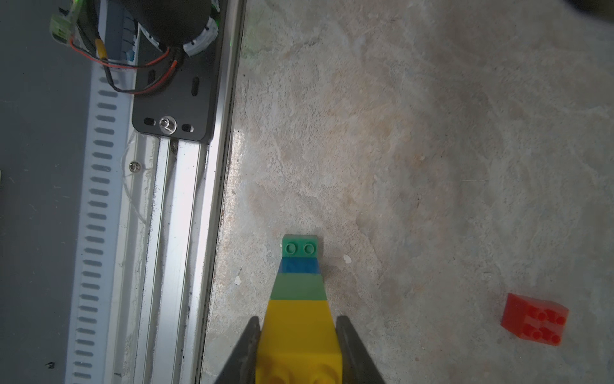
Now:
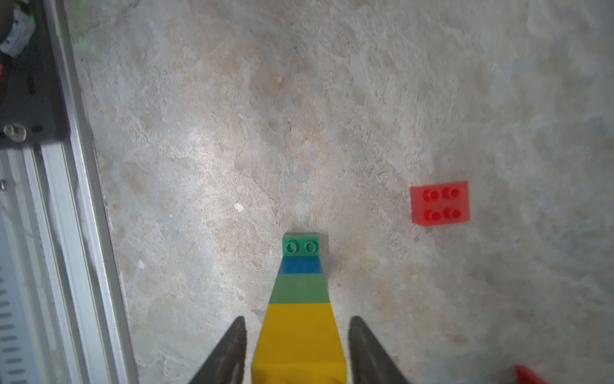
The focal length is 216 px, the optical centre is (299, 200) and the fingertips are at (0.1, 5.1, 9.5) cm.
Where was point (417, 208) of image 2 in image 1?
[510, 315]
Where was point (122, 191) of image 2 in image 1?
[242, 207]
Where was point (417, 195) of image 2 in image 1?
[514, 303]
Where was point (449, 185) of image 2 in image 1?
[549, 305]
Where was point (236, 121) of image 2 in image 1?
[370, 181]
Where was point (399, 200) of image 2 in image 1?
[495, 301]
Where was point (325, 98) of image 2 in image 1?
[458, 188]
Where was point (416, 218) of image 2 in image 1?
[506, 323]
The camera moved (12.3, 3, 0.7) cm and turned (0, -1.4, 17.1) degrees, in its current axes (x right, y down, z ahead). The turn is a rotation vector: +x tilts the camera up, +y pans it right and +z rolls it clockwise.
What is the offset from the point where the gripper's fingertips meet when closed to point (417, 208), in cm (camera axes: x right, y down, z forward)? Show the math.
Match in image 1: (510, 315)
Lens distortion: small
With the camera's turn undone = (510, 315) rotated by (0, 1.4, -17.1) degrees = (546, 248)
Shift in x = 546 - 417 = 129 px
Pixels from centre = 546 - 299 = 247 px
Depth = (focal length × move right - pixels from centre × move ahead) / shift = (216 × 12.3 - 247 × 0.7) / 129 = (2656.8 - 172.9) / 129 = 2483.9 / 129 = 19.3 cm
Right of the camera = (x - centre x) × depth / focal length = (417 - 299) × 19.3 / 216 = 10.5 cm
Down from the camera = (y - centre y) × depth / focal length = (208 - 200) × 19.3 / 216 = 0.7 cm
Offset = (right, down, depth) - fingertips = (10.5, 0.7, 19.3) - (0.1, 5.1, 9.5) = (10.4, -4.4, 9.8) cm
Is that point where the fingertips would close? no
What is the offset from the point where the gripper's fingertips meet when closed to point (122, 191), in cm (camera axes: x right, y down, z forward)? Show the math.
Match in image 1: (242, 207)
Lens distortion: small
With the camera's turn undone = (242, 207) rotated by (0, 1.4, -17.1) degrees = (252, 223)
Shift in x = 252 - 122 = 130 px
Pixels from centre = 252 - 299 = -47 px
Depth = (focal length × move right - pixels from centre × move ahead) / shift = (216 × 12.3 - (-47) × 0.7) / 130 = (2656.8 - (-32.9)) / 130 = 2689.7 / 130 = 20.7 cm
Right of the camera = (x - centre x) × depth / focal length = (122 - 299) × 20.7 / 216 = -17.0 cm
Down from the camera = (y - centre y) × depth / focal length = (191 - 200) × 20.7 / 216 = -0.9 cm
Offset = (right, down, depth) - fingertips = (-17.0, -0.9, 20.7) - (0.1, 5.1, 9.5) = (-17.1, -6.0, 11.2) cm
Is that point where the fingertips would close? no
